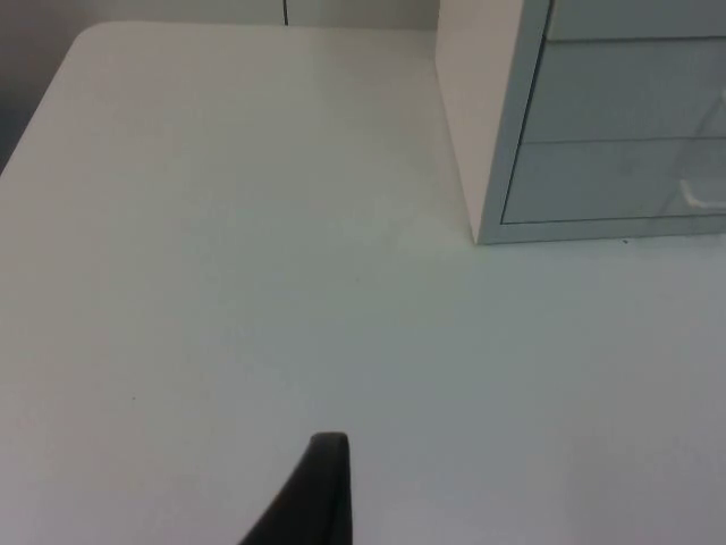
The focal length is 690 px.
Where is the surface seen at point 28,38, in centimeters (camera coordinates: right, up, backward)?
(-36.7, 26.8, -76.1)

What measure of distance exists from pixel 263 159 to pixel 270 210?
0.065 meters

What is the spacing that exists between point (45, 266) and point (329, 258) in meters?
0.209

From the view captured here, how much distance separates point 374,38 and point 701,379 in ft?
1.562

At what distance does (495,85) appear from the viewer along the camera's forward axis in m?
0.454

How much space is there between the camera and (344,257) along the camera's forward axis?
53.1 cm

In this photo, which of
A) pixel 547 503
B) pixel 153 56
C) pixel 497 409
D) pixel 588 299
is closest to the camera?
pixel 547 503

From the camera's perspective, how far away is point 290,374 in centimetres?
46.0

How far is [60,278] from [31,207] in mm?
88

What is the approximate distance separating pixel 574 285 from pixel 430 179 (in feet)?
0.504

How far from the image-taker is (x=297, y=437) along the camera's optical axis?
1.410 feet

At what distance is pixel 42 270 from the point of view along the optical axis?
515 mm

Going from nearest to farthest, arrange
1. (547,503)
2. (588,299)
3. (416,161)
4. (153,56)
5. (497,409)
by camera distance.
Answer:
(547,503) < (497,409) < (588,299) < (416,161) < (153,56)

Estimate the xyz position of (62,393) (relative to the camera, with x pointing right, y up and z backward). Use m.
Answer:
(-0.194, -0.069, -0.448)

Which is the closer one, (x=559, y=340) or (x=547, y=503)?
(x=547, y=503)

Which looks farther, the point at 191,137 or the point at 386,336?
the point at 191,137

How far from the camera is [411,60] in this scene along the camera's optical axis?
712 mm

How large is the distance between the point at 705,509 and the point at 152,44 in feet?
2.113

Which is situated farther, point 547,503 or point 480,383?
point 480,383

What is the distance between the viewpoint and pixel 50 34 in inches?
29.85

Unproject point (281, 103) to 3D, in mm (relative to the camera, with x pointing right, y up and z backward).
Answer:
(-81, 171, -660)

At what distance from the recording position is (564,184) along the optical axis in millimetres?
495

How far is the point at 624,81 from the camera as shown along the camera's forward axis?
42.8 centimetres
